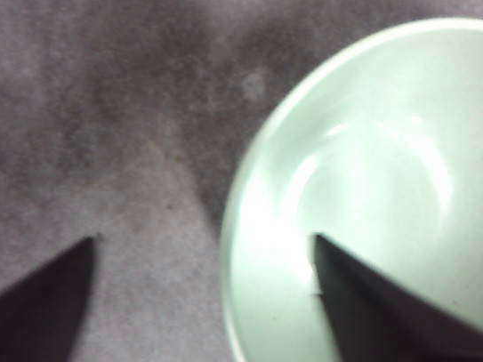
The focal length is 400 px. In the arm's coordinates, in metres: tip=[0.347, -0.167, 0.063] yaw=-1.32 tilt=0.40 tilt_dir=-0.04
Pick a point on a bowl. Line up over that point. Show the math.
Bowl: at (367, 157)
Where the gripper would land: (208, 246)
Offset right in the image ≈ 0.066 m
Offset up in the image ≈ 0.027 m
Image right, in the arm's axes = (cos(yaw), sin(yaw)) = (cos(-1.32), sin(-1.32)) = (0.248, -0.969)
Image up, in the arm's axes = (-sin(yaw), cos(yaw)) = (0.969, 0.248)
Move = offset right × image right + offset up × image up = 0.066 × (0.248, -0.969) + 0.027 × (0.969, 0.248) = (0.043, -0.057) m
Goal = tip + move = (0.347, -0.167) + (0.043, -0.057) = (0.390, -0.224) m
Distance to move = √(0.043² + (-0.057)²) = 0.071 m
Lined up before moving (within 0.02 m)? 0.071 ≥ 0.02, so no
